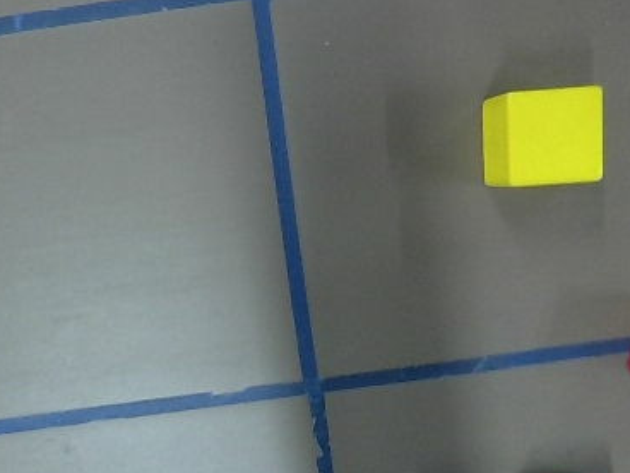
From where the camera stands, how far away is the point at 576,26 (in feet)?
1.58

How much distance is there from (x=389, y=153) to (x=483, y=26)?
0.09 meters

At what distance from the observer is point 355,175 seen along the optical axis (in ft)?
1.57

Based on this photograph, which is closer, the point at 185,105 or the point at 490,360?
the point at 185,105

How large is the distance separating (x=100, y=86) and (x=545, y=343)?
1.012ft

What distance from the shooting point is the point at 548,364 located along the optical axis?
50.0cm

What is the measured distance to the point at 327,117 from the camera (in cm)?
47.4

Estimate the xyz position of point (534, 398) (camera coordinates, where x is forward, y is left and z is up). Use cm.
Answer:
(50.2, -13.5, -10.0)

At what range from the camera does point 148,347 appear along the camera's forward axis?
18.75 inches

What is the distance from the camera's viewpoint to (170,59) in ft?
1.52

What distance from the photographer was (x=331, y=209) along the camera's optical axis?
1.573ft

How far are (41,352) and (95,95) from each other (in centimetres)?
15.8

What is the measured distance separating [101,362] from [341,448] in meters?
0.16

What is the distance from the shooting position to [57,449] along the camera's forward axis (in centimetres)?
47.6

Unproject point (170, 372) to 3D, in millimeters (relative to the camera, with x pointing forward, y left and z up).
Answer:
(479, 89, -84)

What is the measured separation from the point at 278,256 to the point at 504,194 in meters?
0.14

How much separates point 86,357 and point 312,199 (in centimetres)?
16.8

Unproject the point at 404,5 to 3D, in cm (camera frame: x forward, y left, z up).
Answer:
(47.3, -5.0, 13.0)

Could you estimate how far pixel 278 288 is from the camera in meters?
0.48

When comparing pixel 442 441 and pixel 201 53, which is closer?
pixel 201 53
